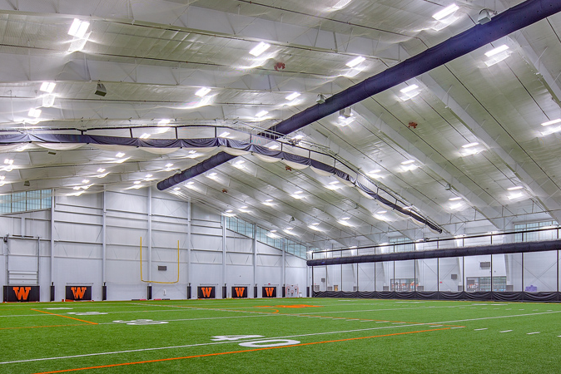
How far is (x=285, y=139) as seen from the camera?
2882 centimetres

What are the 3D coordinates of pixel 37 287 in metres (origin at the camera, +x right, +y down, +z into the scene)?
(-19.45, 8.00, 40.08)

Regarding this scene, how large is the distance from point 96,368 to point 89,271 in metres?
38.7

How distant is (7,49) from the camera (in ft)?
48.0

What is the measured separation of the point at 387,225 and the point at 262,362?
3917cm

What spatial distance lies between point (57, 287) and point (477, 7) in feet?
126

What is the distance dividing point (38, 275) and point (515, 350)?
131ft

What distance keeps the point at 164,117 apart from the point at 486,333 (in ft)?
53.7

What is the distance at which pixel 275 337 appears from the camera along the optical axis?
11.0 m

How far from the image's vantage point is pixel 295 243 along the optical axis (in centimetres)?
5666

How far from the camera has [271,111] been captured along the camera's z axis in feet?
82.3

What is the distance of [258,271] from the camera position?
5391 centimetres

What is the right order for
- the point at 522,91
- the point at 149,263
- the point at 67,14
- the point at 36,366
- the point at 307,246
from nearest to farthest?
the point at 36,366
the point at 67,14
the point at 522,91
the point at 149,263
the point at 307,246

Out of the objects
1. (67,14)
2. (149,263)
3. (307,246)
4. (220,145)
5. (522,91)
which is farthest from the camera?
(307,246)

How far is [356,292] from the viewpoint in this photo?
51.6 meters

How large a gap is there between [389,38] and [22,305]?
28.3 m

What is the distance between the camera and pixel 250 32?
1488 cm

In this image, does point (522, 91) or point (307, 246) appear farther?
point (307, 246)

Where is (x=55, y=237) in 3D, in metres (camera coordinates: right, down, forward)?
(-18.67, 4.13, 41.23)

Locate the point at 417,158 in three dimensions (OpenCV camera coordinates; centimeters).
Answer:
(839, -177, 2926)

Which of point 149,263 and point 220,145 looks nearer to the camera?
point 220,145

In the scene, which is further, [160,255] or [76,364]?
[160,255]

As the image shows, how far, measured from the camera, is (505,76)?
20.7 m
